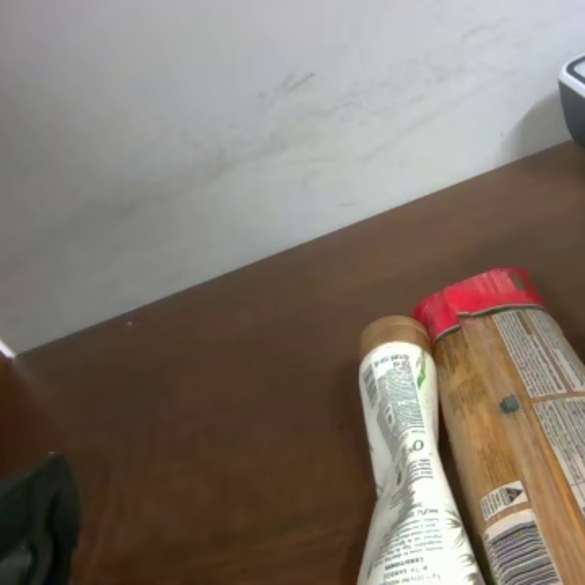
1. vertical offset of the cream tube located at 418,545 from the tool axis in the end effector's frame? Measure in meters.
0.119 meters down.
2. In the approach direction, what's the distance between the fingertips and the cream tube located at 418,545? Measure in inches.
3.2 inches.
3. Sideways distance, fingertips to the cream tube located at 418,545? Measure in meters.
0.034 meters to the right.
